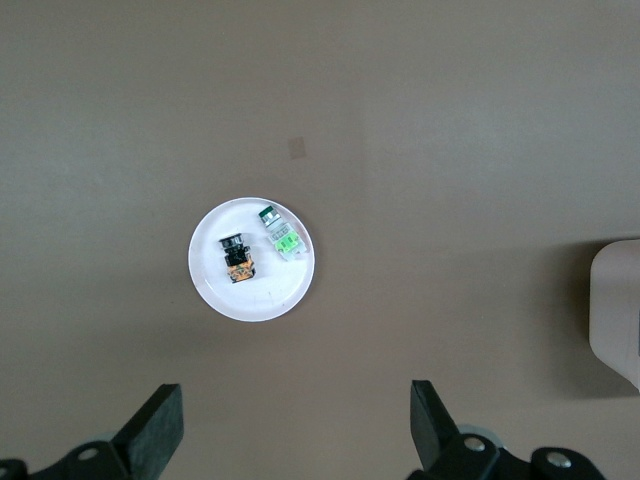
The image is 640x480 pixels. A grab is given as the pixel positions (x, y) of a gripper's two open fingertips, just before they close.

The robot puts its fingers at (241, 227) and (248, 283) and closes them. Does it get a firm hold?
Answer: Yes

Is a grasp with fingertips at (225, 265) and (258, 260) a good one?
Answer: Yes

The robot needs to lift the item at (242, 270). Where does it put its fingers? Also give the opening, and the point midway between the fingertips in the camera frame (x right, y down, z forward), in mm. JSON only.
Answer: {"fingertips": [[222, 259], [258, 252]], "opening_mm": 55, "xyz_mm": [-123, 17, 577]}

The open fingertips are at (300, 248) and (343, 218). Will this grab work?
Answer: No

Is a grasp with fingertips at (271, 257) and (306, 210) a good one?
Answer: Yes

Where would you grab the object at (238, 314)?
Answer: [[286, 291], [301, 306]]

